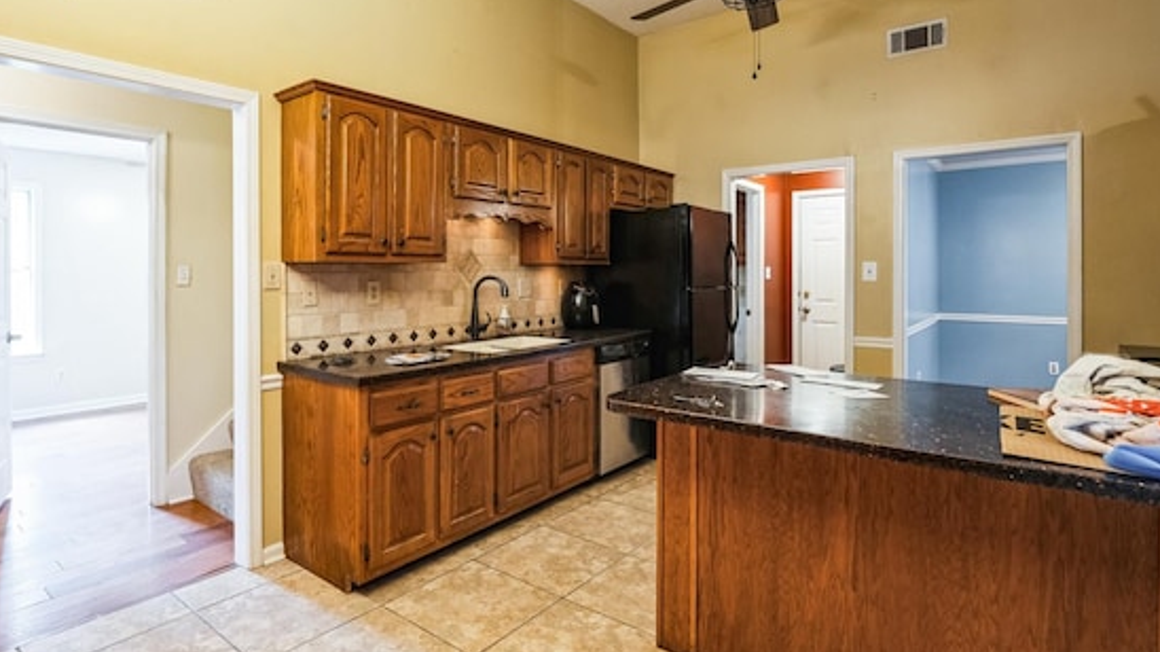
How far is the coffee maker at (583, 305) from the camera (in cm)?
438.7
